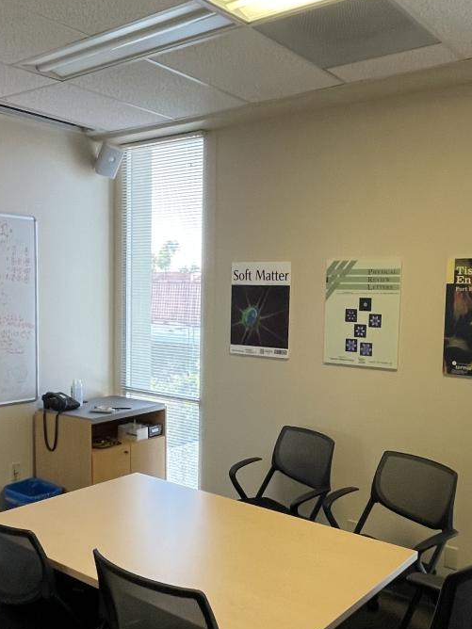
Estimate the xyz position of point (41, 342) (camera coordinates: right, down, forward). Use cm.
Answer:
(-138, 22, 432)

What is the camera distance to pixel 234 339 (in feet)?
13.1

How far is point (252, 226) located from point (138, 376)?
1591mm

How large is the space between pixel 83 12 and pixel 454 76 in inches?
70.4

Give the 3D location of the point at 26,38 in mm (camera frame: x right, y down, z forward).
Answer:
(-908, -1197, 2705)

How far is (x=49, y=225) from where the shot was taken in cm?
432

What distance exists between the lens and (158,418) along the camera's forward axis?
437 centimetres

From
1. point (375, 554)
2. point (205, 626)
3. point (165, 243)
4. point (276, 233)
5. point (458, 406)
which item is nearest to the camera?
point (205, 626)

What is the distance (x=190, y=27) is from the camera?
258 centimetres

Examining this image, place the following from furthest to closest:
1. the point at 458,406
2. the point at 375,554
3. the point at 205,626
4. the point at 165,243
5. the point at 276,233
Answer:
the point at 165,243, the point at 276,233, the point at 458,406, the point at 375,554, the point at 205,626

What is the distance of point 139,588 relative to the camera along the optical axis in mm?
1657

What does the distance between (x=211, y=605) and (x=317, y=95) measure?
2.69m

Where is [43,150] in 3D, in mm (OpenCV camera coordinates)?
(-1329, -1125, 4264)

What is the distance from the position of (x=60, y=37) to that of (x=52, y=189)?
1764 mm

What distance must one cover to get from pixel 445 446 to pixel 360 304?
3.00 ft

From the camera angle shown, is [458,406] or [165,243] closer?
[458,406]

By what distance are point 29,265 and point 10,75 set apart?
1.36 metres

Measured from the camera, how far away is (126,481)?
3.07 m

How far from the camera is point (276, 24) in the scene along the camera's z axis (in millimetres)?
2495

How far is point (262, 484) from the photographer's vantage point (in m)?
3.70

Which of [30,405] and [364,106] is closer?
[364,106]

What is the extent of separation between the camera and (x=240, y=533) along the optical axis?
2.39 metres

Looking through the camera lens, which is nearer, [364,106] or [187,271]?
[364,106]
